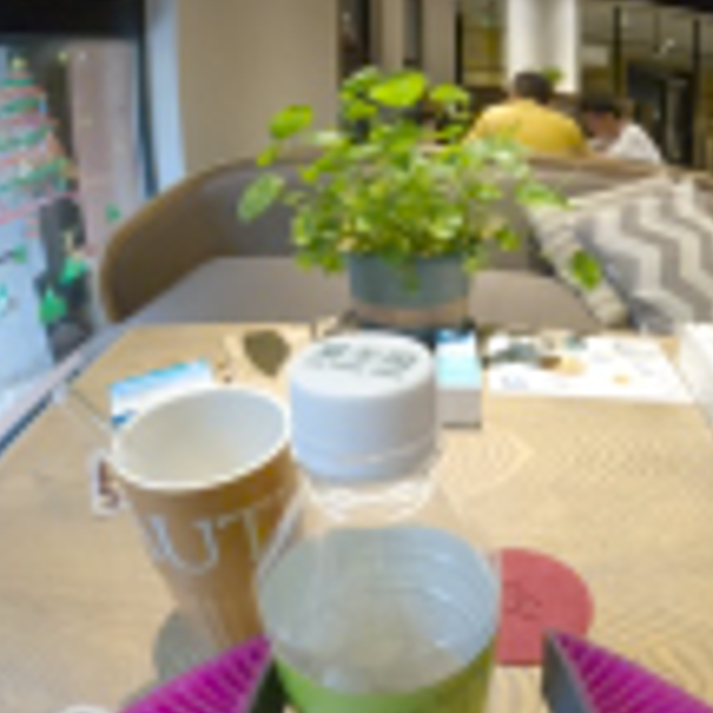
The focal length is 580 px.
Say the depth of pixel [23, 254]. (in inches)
About 50 in.
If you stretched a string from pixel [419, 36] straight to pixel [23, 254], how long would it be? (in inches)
About 208 in.
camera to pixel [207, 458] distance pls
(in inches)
About 12 in.
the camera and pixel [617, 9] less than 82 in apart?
No.
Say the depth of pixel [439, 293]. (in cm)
About 56 cm.
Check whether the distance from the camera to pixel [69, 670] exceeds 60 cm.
No.
